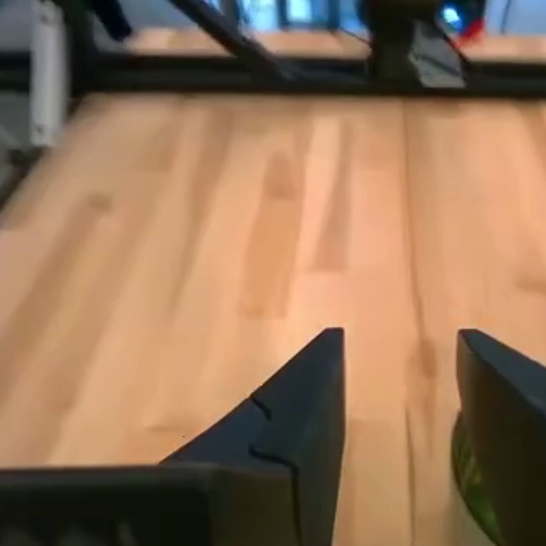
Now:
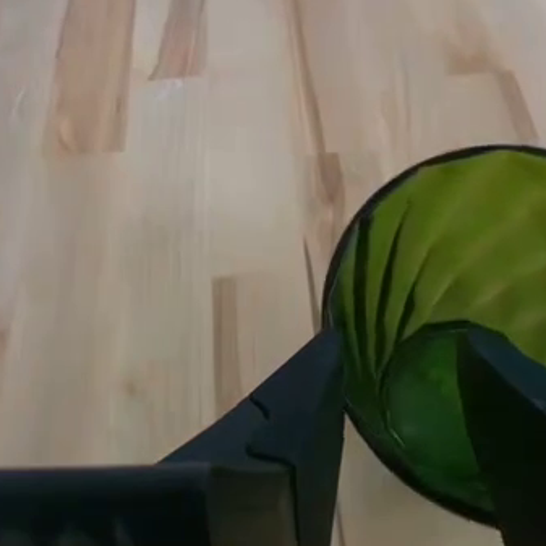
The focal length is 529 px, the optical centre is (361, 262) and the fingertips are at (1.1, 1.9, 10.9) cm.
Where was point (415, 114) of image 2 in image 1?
[491, 318]
